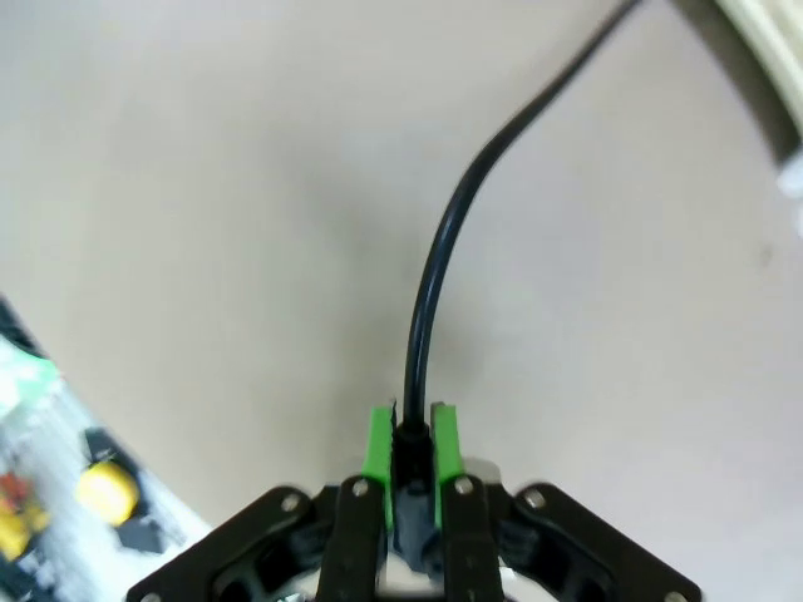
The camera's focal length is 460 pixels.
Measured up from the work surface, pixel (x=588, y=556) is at 14.5 centimeters.
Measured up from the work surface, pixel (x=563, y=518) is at 13.4 centimeters.
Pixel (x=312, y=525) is 12.7 centimeters above the work surface.
